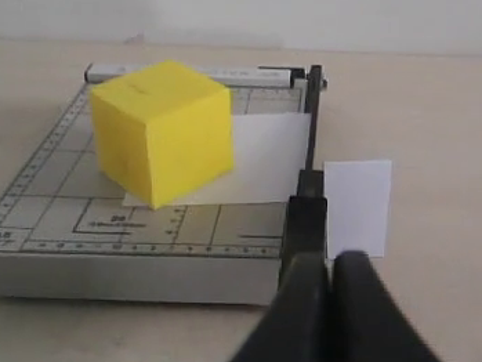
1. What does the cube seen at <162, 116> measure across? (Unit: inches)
3.5 inches.
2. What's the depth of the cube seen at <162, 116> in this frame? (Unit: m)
0.384 metres.
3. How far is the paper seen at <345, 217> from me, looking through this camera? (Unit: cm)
45.6 centimetres.
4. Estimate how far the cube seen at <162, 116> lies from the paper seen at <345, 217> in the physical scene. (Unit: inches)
5.7 inches.
